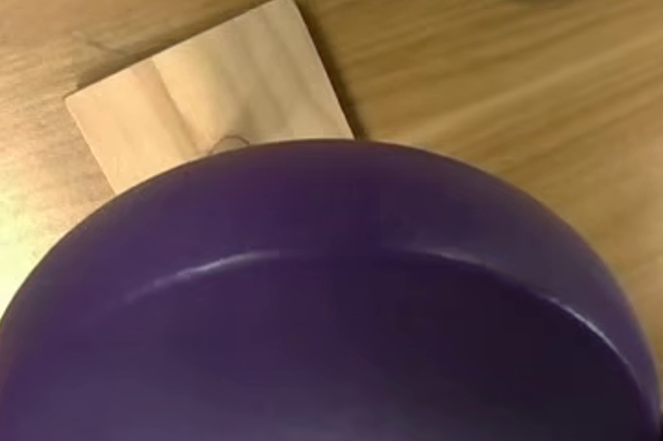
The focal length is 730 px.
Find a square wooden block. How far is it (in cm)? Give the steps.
Position in the image: (207, 104)
Endpoints: (98, 162), (322, 64)
Span in the image = sqrt((322 - 98)^2 + (162 - 64)^2) = 244 px
True span ≈ 8.3 cm
Distance from the camera = focal length * true span / span in the image = 730 * 8.3 / 244 = 24.8 cm
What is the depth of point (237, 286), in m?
0.07
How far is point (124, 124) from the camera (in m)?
0.24
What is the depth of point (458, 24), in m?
0.27
